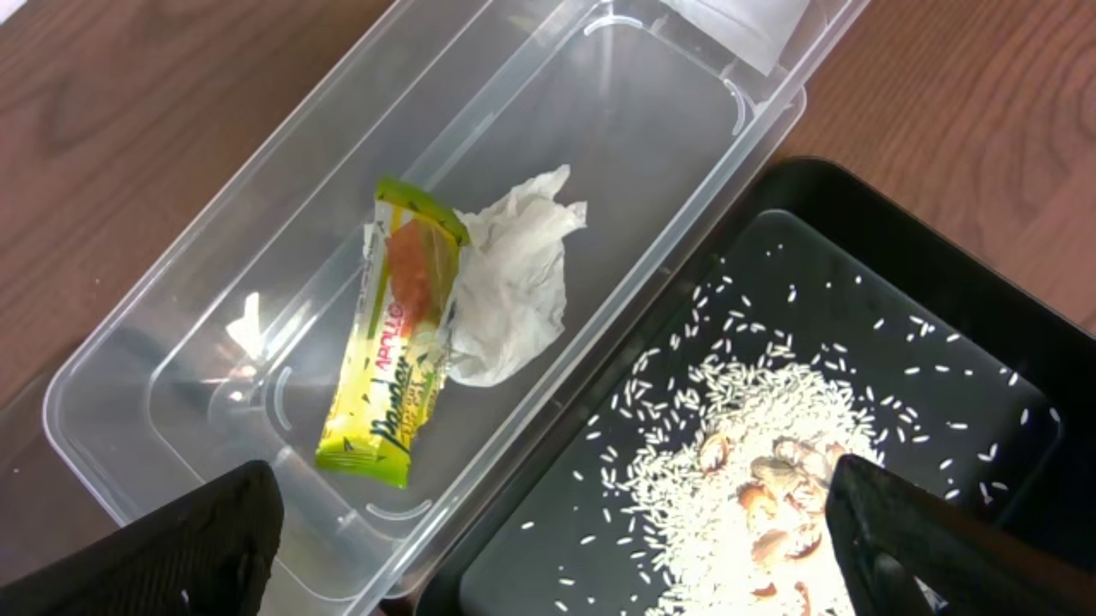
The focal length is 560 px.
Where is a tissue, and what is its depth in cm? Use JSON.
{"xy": [512, 281], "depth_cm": 25.5}
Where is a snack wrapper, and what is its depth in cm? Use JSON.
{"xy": [403, 343], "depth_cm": 23.9}
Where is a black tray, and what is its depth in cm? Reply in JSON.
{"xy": [959, 343], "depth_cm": 26.0}
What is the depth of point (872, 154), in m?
0.286
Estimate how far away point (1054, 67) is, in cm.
28.7
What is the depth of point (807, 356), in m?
0.264
